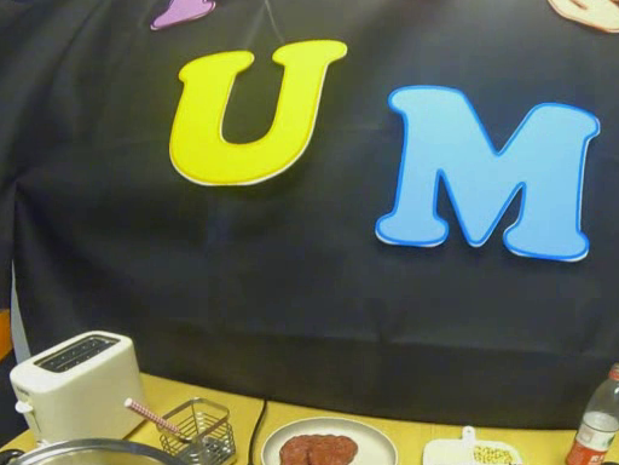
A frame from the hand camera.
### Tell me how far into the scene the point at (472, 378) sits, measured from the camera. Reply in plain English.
56.4 cm from the camera.

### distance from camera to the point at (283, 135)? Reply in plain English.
66.8 cm, roughly.

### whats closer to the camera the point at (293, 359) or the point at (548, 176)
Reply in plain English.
It's the point at (548, 176).

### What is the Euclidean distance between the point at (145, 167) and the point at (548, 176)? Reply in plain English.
That's roughly 73.4 cm.

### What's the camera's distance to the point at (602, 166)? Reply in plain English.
50.5 cm.

